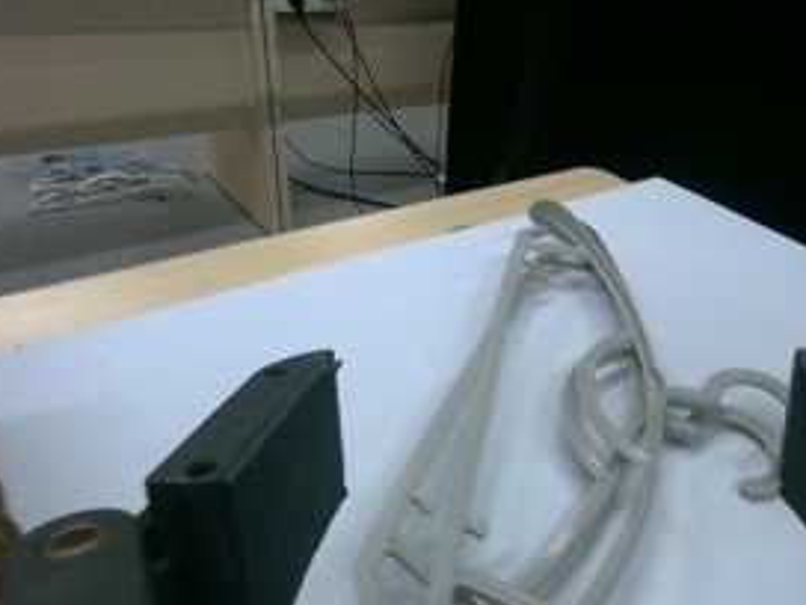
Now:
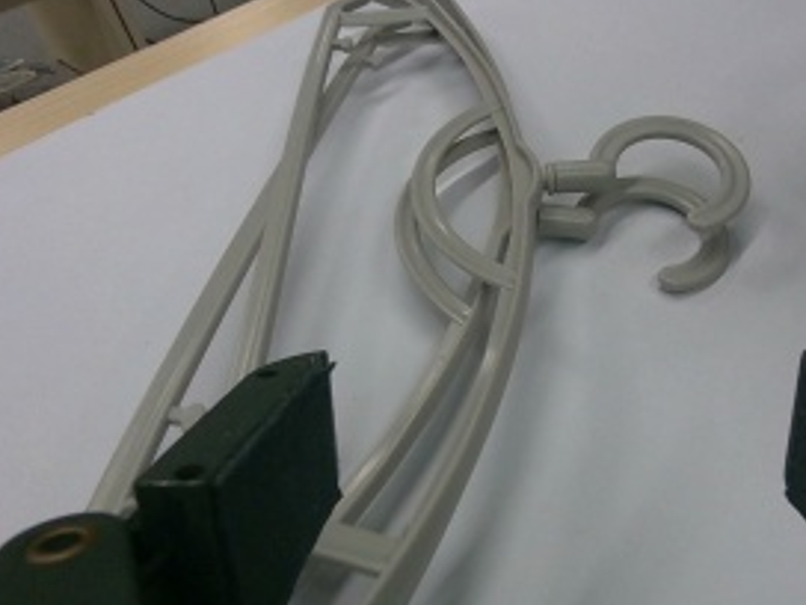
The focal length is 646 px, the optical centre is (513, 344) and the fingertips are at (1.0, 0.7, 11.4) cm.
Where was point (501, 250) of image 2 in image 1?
[636, 437]
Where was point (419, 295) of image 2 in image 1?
[571, 455]
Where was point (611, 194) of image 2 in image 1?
[711, 416]
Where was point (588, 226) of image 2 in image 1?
[692, 435]
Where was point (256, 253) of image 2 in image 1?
[470, 396]
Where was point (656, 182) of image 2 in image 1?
[745, 415]
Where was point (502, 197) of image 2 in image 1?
[635, 399]
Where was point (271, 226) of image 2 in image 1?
[481, 377]
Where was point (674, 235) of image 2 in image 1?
[752, 456]
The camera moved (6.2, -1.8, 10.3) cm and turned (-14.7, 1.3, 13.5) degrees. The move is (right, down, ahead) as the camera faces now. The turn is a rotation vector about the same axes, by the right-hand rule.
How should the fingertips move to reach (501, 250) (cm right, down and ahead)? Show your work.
In image 1: (636, 437)
Lens distortion: small
Corrected for the turn = (636, 437) rotated by (14.7, -1.3, -13.5) degrees = (620, 242)
Disparity in x = 620 - 501 = 119 px
Pixels from centre = 620 - 513 = 107 px
Depth = (focal length * move right - pixels from centre * move ahead) / disparity = (646 * 6.2 - 107 * 10.3) / 119 = (4005.2 - 1102.1) / 119 = 2903.1 / 119 = 24.4 cm
Right of the camera = (x - centre x) * depth / focal length = (501 - 513) * 24.4 / 646 = -0.5 cm
Down from the camera = (y - centre y) * depth / focal length = (250 - 344) * 24.4 / 646 = -3.6 cm
Offset = (right, down, depth) - fingertips = (-0.5, -3.6, 24.4) - (1.0, 0.7, 11.4) = (-1.5, -4.3, 13.0) cm
Is that point where the fingertips would close? no
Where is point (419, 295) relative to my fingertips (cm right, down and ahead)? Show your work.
In image 1: (571, 455)
Lens distortion: small
Corrected for the turn = (571, 455) rotated by (14.7, -1.3, -13.5) degrees = (561, 275)
Disparity in x = 561 - 419 = 142 px
Pixels from centre = 561 - 513 = 48 px
Depth = (focal length * move right - pixels from centre * move ahead) / disparity = (646 * 6.2 - 48 * 10.3) / 142 = (4005.2 - 494.4) / 142 = 3510.8 / 142 = 24.7 cm
Right of the camera = (x - centre x) * depth / focal length = (419 - 513) * 24.7 / 646 = -3.6 cm
Down from the camera = (y - centre y) * depth / focal length = (295 - 344) * 24.7 / 646 = -1.9 cm
Offset = (right, down, depth) - fingertips = (-3.6, -1.9, 24.7) - (1.0, 0.7, 11.4) = (-4.6, -2.6, 13.3) cm
Is that point where the fingertips would close? no
